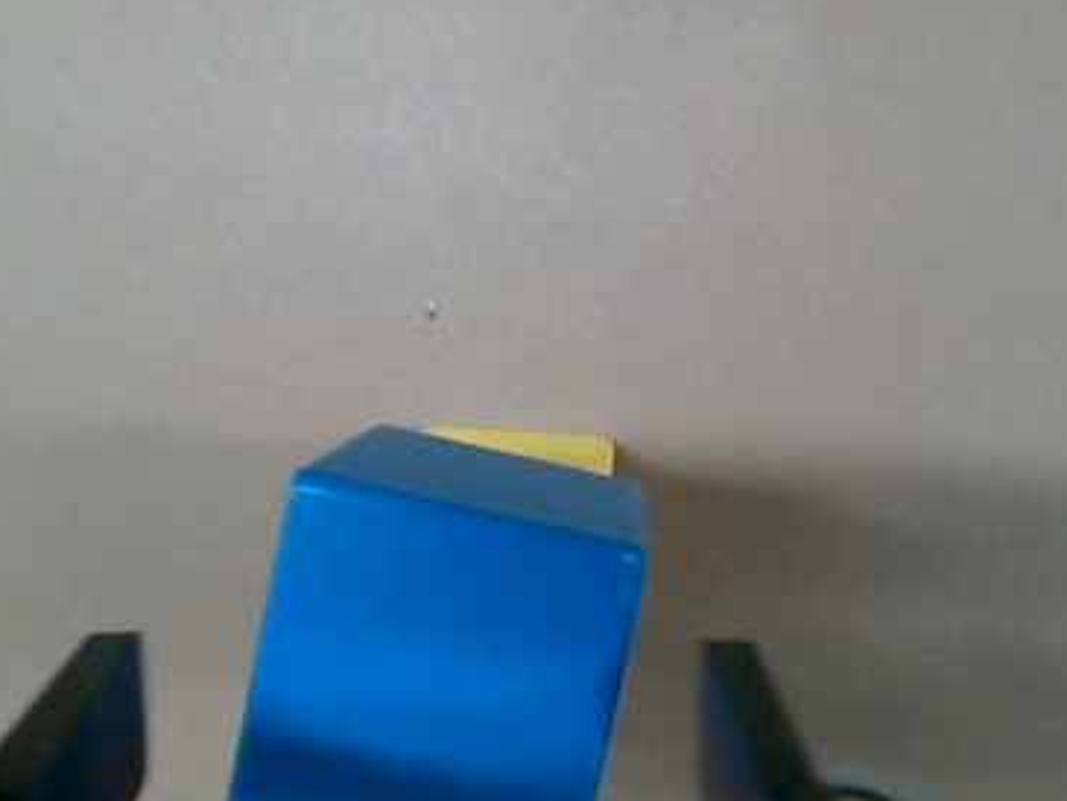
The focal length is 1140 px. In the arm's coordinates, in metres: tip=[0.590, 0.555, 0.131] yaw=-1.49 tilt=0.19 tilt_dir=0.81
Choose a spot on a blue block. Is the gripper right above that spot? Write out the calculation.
Blue block: pixel (442, 694)
Going straight down, the gripper lands at: (439, 673)
Offset right in the image ≈ 0.000 m
Offset up in the image ≈ -0.003 m
Image right, in the arm's axes = (cos(yaw), sin(yaw)) = (cos(-1.49), sin(-1.49)) = (0.081, -0.997)
Image up, in the arm's axes = (-sin(yaw), cos(yaw)) = (0.997, 0.081)
Move = offset right × image right + offset up × image up = 0.000 × (0.081, -0.997) + (-0.003) × (0.997, 0.081) = (-0.003, 0.000) m
Target = tip + move = (0.590, 0.555) + (-0.003, 0.000) = (0.587, 0.555) m
Length of the move = √((-0.003)² + 0.000²) = 0.003 m
Lined up (within 0.02 m)? 0.003 < 0.02, so yes
